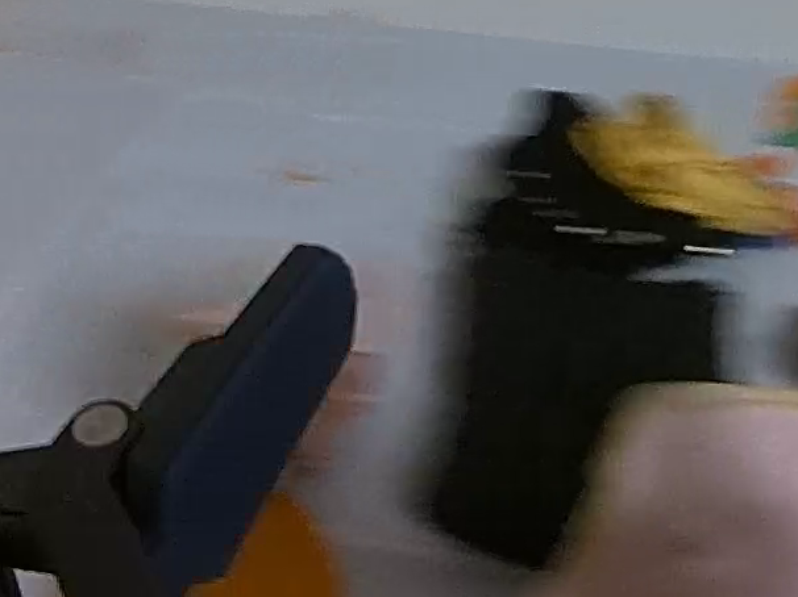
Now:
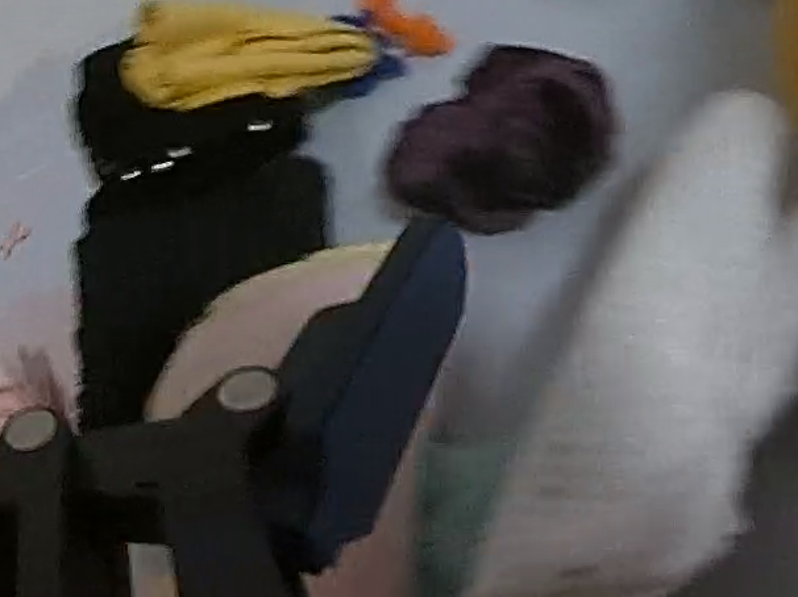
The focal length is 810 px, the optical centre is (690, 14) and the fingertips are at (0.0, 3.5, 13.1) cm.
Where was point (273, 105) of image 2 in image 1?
[700, 231]
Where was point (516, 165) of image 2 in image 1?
out of view
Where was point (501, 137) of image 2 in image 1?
out of view
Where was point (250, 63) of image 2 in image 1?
[719, 192]
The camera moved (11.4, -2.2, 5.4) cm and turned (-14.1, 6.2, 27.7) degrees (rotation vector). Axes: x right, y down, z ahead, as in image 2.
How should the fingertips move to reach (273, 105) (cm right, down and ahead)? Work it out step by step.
Match in image 1: (700, 231)
Lens distortion: too large to triangulate
Depth by eye ~ 21.4 cm
Right of the camera ~ -12.2 cm
Down from the camera ~ 2.7 cm
From the fingertips = (right, down, depth) - fingertips = (-12.2, 2.7, 21.4) - (0.0, 3.5, 13.1) = (-12.2, -0.8, 8.3) cm
Between the fingers? no
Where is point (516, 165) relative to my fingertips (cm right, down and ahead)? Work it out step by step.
Match in image 1: out of view, so can't triangulate
Depth by eye ~ 17.9 cm
Right of the camera = (x - centre x) * depth / focal length = (516 - 690) * 17.9 / 810 = -3.8 cm
Down from the camera = (y - centre y) * depth / focal length = (165 - 14) * 17.9 / 810 = 3.3 cm
From the fingertips = (right, down, depth) - fingertips = (-3.8, 3.3, 17.9) - (0.0, 3.5, 13.1) = (-3.8, -0.2, 4.8) cm
Between the fingers? no
